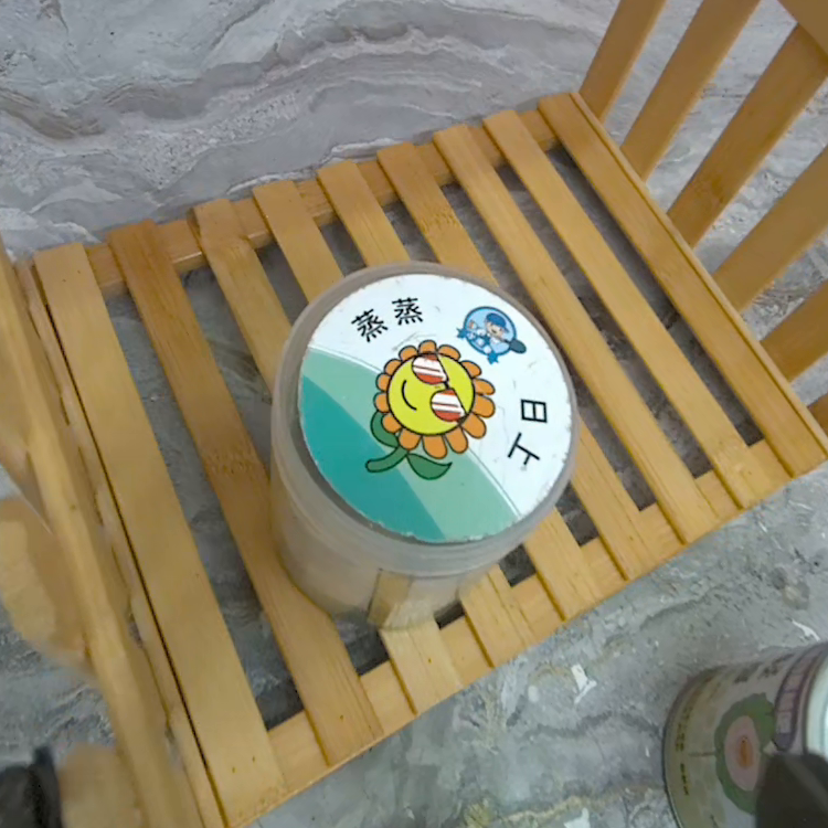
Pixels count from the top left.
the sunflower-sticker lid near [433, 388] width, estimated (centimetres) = 7.4
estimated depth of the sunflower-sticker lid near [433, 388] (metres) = 0.198
